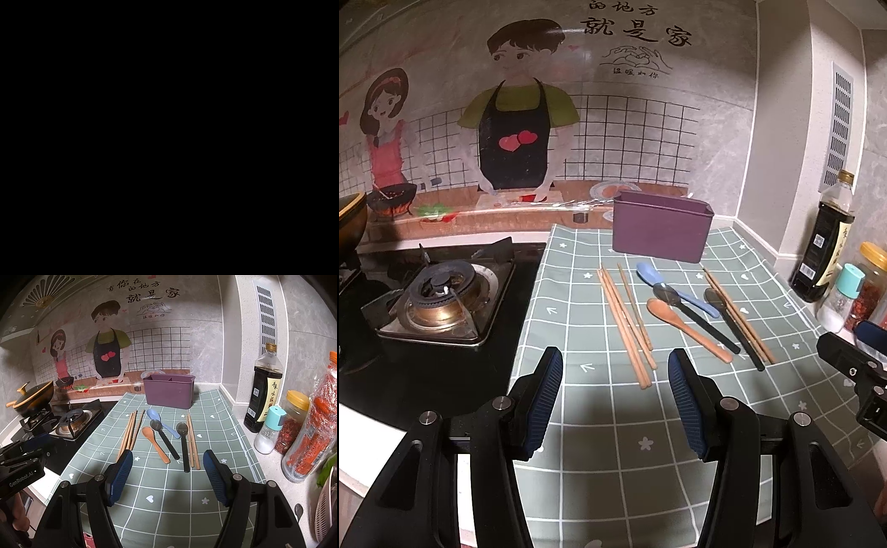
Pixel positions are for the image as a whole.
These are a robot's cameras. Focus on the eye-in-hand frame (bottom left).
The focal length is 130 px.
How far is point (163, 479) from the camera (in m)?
0.236
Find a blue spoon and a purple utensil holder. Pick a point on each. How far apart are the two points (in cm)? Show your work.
Blue spoon: at (154, 414), depth ~ 42.1 cm
Purple utensil holder: at (169, 391), depth ~ 45.2 cm
Offset across the image ~ 9.7 cm
Depth offset = 45.2 - 42.1 = 3.1 cm
Distance = sqrt(offset across the image**2 + depth offset**2) = sqrt(9.7**2 + 3.1**2) = 10.2 cm
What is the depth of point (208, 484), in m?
0.217
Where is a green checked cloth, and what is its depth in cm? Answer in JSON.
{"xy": [168, 487], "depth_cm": 22.0}
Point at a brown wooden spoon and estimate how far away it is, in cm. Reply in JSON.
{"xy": [156, 445], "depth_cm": 31.4}
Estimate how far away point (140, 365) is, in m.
0.546
